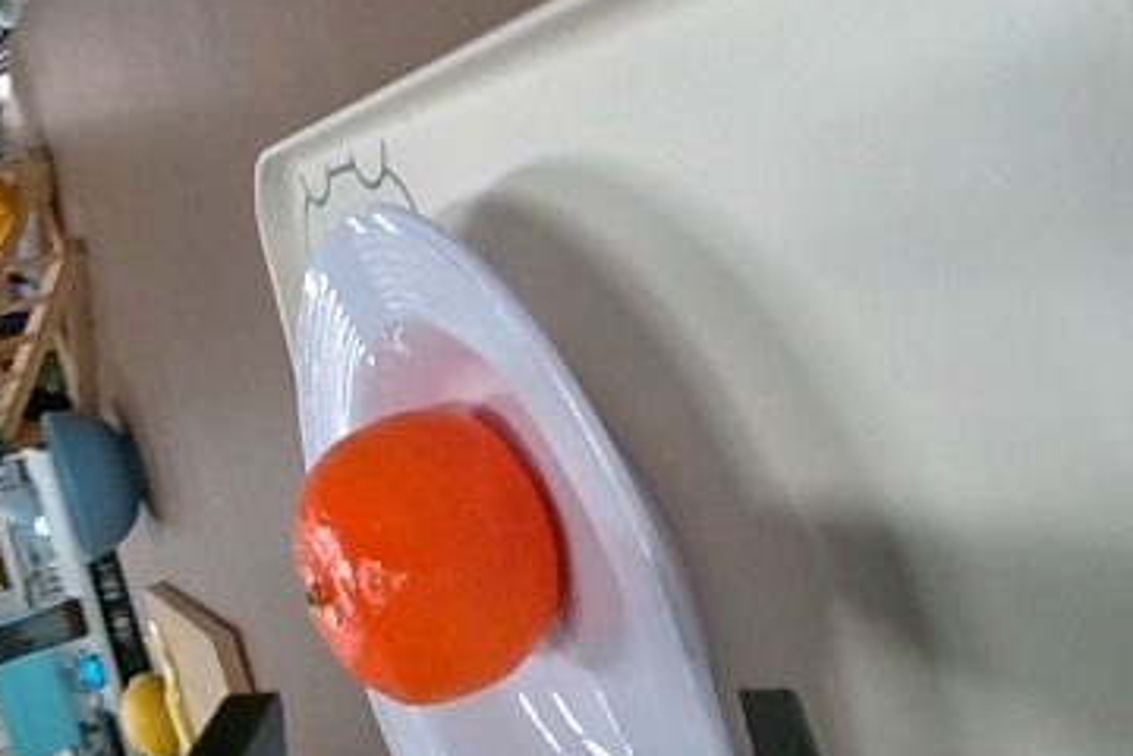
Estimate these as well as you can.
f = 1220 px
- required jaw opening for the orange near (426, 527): 6.4 centimetres
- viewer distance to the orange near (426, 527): 29.1 centimetres
